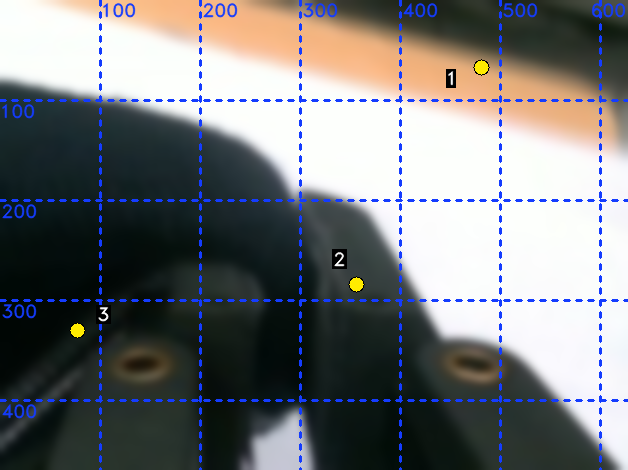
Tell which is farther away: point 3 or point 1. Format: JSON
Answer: {"estimate": "point 1"}
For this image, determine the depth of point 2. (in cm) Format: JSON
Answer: {"estimate_cm": 8.6}
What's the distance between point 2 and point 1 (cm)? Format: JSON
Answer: {"estimate_cm": 35.0}
